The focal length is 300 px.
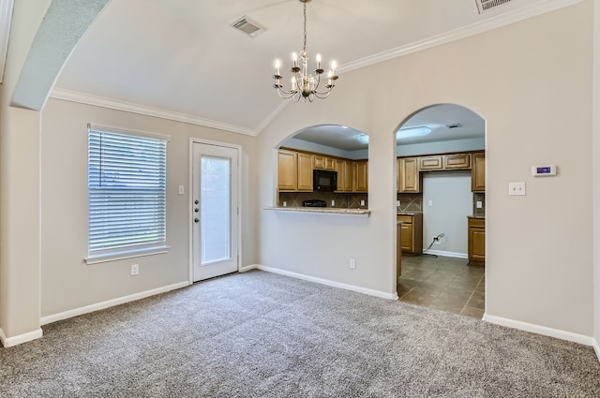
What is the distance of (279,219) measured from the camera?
477 centimetres

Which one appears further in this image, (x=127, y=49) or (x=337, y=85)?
(x=337, y=85)

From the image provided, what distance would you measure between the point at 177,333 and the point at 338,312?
1.61 m

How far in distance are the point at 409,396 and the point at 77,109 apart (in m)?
4.01

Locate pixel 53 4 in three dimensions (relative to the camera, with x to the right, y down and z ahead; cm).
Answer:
(-120, -95, 144)

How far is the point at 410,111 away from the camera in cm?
339

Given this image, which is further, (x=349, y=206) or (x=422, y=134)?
(x=349, y=206)

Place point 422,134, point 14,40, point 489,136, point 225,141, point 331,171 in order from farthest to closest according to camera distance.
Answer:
point 331,171
point 422,134
point 225,141
point 489,136
point 14,40

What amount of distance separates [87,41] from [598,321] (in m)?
5.02

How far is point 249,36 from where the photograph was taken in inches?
125

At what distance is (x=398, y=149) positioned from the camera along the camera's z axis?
699cm

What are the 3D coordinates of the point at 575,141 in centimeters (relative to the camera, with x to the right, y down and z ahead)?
(235, -49, 252)

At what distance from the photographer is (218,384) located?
1977 millimetres

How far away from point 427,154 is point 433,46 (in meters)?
3.44

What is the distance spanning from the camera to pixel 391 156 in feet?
11.6

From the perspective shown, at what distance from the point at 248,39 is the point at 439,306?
3.68 metres

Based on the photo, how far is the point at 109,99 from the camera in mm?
3365

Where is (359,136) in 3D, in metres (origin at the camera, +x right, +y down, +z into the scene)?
(1.19, -1.25, 5.90)

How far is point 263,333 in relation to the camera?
270 centimetres

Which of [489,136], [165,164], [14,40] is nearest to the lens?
[14,40]

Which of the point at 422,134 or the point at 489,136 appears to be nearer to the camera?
the point at 489,136

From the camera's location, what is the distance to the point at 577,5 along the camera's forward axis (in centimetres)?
251

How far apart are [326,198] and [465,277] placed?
3453 mm
